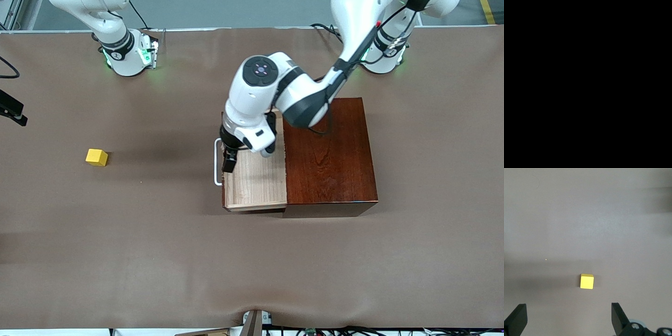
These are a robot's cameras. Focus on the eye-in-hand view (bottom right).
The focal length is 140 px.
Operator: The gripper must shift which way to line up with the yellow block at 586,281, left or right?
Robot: Right.
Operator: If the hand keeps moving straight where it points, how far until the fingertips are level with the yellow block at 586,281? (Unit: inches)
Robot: 15.2 inches.
